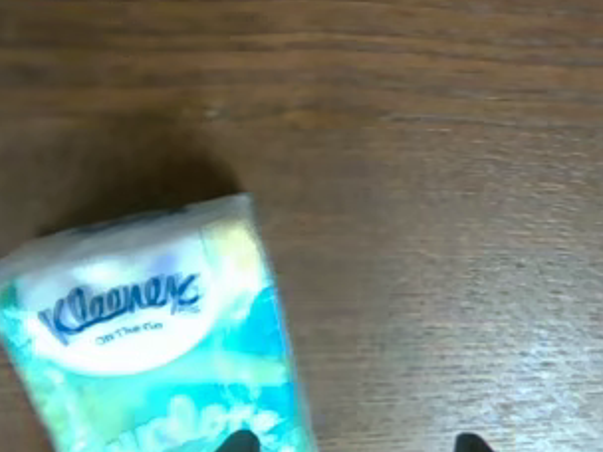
<question>Please tell me the depth of the point at x=211, y=306 as seen from the camera. Tell me briefly.</question>
<answer>It's about 12.5 centimeters away.</answer>
<question>Please tell me the depth of the point at x=401, y=92 as seen from the camera. Tell me briefly.</question>
<answer>It's about 14.7 centimeters away.</answer>
<question>Please tell me the depth of the point at x=86, y=306 as seen from the camera. Tell me briefly.</question>
<answer>It's about 12.3 centimeters away.</answer>
<question>Please tell me the depth of the point at x=367, y=286 as seen from the camera. Tell me briefly.</question>
<answer>It's about 16.0 centimeters away.</answer>
<question>Please tell me the depth of the point at x=72, y=270 as seen from the camera. Tell me briefly.</question>
<answer>It's about 12.3 centimeters away.</answer>
<question>Please tell me the depth of the point at x=74, y=349 as seen from the camera. Tell me briefly.</question>
<answer>It's about 12.5 centimeters away.</answer>
<question>Give an estimate of the distance between the point at x=72, y=270 and the point at x=175, y=131. Tell me briefly.</question>
<answer>Looks like 4.0 centimeters.</answer>
